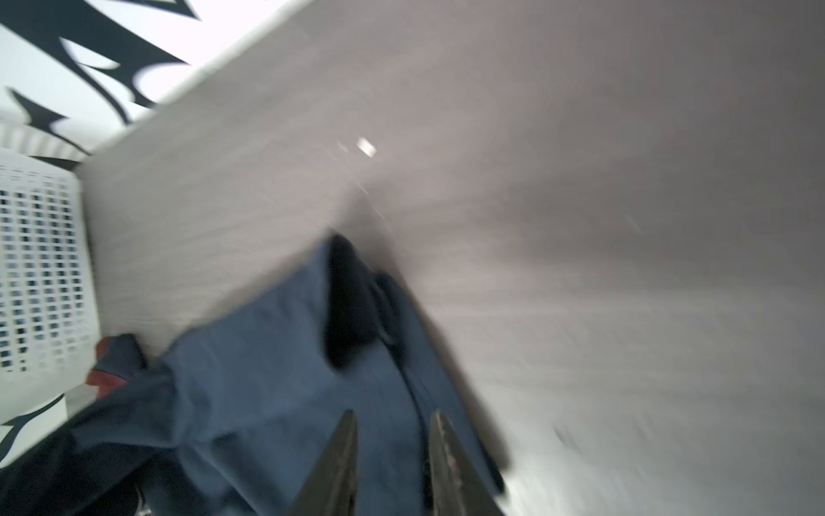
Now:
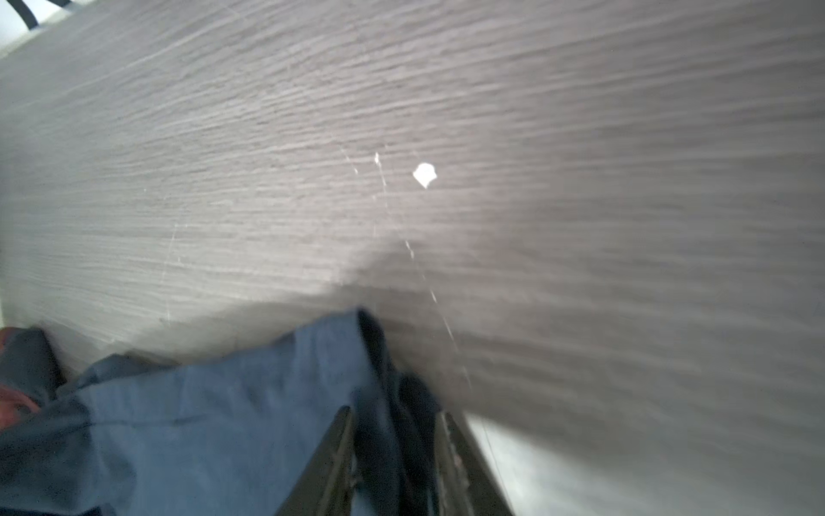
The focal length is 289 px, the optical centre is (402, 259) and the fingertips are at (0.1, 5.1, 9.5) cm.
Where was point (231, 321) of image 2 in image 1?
[271, 275]
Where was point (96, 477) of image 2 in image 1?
[184, 411]
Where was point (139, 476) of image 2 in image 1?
[213, 405]
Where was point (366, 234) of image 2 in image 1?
[343, 192]
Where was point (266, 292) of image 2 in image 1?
[290, 247]
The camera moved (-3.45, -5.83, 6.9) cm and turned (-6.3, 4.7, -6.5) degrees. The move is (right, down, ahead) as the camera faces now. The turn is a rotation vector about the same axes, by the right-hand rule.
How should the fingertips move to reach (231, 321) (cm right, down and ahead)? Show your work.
Match in image 1: (271, 275)
Lens distortion: small
With the camera's turn undone = (271, 275) rotated by (6.3, -4.7, 6.5) degrees = (242, 226)
Shift in y = 226 - 321 = -95 px
Pixels from centre = 226 - 259 = -33 px
Depth = (focal length * move down - pixels from centre * move ahead) / shift = (289 * (-5.83) - (-33) * 6.9) / (-95) = (-1684.87 - (-227.7)) / (-95) = -1457.17 / (-95) = 15.3 cm
Right of the camera ≈ -9.1 cm
Down from the camera ≈ 3.1 cm
Offset = (right, down, depth) - fingertips = (-9.1, 3.1, 15.3) - (0.1, 5.1, 9.5) = (-9.2, -2.0, 5.8) cm
Between the fingers? no
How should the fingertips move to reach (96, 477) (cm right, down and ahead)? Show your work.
Match in image 1: (184, 411)
Lens distortion: small
With the camera's turn undone = (184, 411) rotated by (6.3, -4.7, 6.5) degrees = (141, 354)
Shift in y = 354 - 477 = -123 px
Pixels from centre = 354 - 259 = 95 px
Depth = (focal length * move down - pixels from centre * move ahead) / shift = (289 * (-5.83) - 95 * 6.9) / (-123) = (-1684.87 - 655.5) / (-123) = -2340.37 / (-123) = 19.0 cm
Right of the camera ≈ -20.2 cm
Down from the camera ≈ 13.4 cm
Offset = (right, down, depth) - fingertips = (-20.2, 13.4, 19.0) - (0.1, 5.1, 9.5) = (-20.3, 8.3, 9.5) cm
Between the fingers? no
